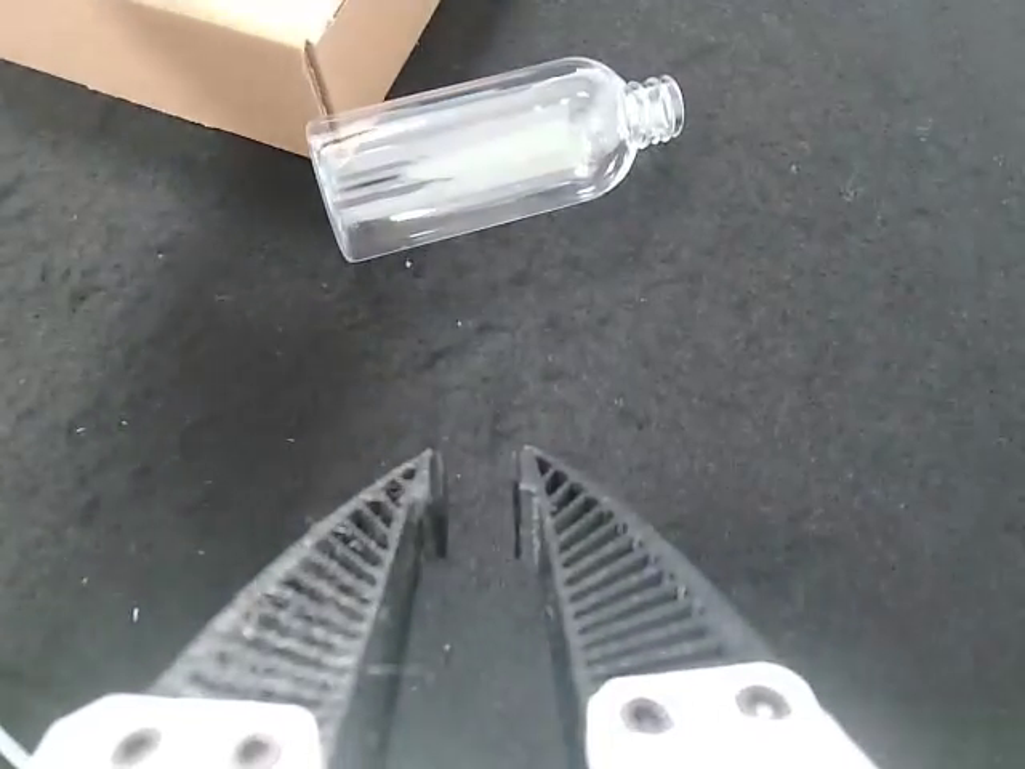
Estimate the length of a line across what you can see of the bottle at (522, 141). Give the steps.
Real size ≈ 11.2 cm
Edges: (323, 194), (682, 100)
Apparent size = √((682 - 323)² + (194 - 100)²) = 371 px
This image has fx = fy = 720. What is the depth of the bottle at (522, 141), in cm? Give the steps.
Distance = focal length × real size / apparent size = 720 × 11.2 / 371 = 21.7 cm
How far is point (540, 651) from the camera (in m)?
0.187
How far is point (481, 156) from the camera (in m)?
0.208
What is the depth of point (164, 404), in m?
0.212
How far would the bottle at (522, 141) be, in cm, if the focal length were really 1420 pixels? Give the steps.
Distance = focal length × real size / apparent size = 1420 × 11.2 / 371 = 42.9 cm
